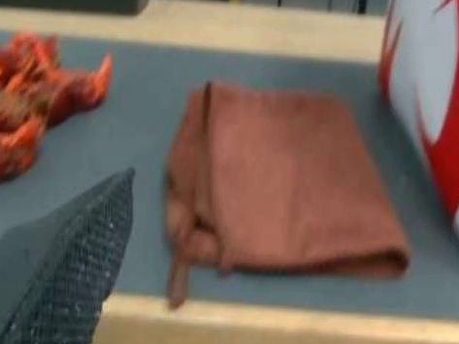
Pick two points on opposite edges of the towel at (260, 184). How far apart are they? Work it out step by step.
Real size ~ 16.6 cm
Edges: (164, 198), (378, 169)
Apparent size = sqrt((378 - 164)**2 + (198 - 169)**2) = 216 px
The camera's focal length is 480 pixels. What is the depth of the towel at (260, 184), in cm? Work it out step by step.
Distance = focal length * real size / apparent size = 480 * 16.6 / 216 = 36.9 cm
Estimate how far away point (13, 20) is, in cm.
69.2
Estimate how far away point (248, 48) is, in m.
0.689
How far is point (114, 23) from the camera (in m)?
0.738
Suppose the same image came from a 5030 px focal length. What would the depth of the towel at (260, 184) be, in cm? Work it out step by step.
Distance = focal length * real size / apparent size = 5030 * 16.6 / 216 = 386.6 cm
